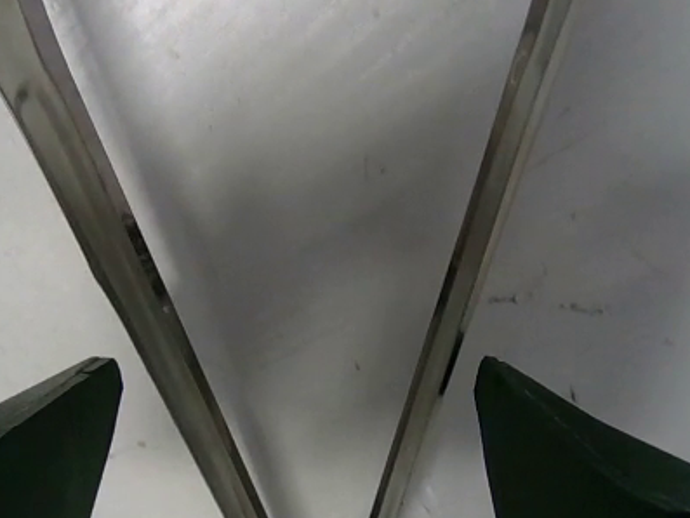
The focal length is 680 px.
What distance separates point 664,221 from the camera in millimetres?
144

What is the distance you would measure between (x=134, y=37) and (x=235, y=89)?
0.069 ft

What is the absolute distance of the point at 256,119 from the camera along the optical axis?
0.452 feet

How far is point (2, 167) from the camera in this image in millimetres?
146

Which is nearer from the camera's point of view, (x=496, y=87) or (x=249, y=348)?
(x=496, y=87)

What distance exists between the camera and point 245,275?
156 millimetres

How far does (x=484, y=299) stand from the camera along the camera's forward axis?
155 mm

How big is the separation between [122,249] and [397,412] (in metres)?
0.079

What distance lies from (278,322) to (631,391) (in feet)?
0.288

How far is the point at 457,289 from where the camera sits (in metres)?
0.155

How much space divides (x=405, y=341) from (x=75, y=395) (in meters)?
0.075

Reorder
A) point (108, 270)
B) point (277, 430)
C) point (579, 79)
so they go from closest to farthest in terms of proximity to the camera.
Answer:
point (579, 79)
point (108, 270)
point (277, 430)

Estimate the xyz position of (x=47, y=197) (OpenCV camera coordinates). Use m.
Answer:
(-0.065, -0.014, 0.149)

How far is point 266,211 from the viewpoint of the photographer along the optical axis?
0.147 m

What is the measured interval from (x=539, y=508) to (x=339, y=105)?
0.270 feet

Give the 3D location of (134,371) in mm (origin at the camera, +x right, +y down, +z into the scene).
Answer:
(-54, 29, 172)

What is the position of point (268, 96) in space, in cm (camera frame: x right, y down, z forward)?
(-1.5, -3.2, 13.6)

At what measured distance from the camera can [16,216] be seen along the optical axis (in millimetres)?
151

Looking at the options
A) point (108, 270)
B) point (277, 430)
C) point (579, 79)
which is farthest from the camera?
point (277, 430)

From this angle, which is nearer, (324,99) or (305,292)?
(324,99)

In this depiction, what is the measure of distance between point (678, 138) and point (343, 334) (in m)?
0.082

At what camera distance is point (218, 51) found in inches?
5.19

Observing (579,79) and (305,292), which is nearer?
(579,79)
